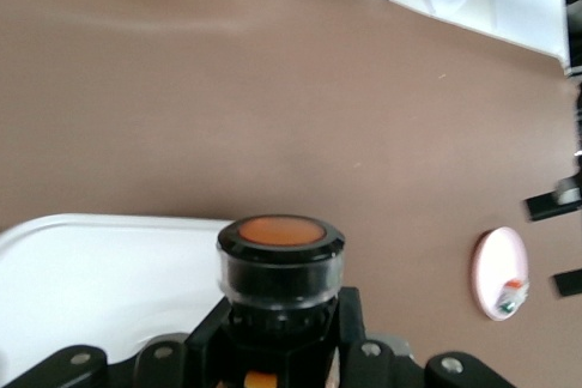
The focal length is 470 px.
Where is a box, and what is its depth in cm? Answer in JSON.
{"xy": [61, 279], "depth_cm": 32.7}
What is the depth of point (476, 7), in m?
0.984
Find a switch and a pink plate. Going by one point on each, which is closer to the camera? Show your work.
Switch: pixel (280, 274), depth ≈ 11.6 cm
Pink plate: pixel (498, 274), depth ≈ 95.2 cm
Compare the depths: 11.6 < 95.2
Closer: switch
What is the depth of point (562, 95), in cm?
120.3
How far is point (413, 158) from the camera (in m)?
0.816
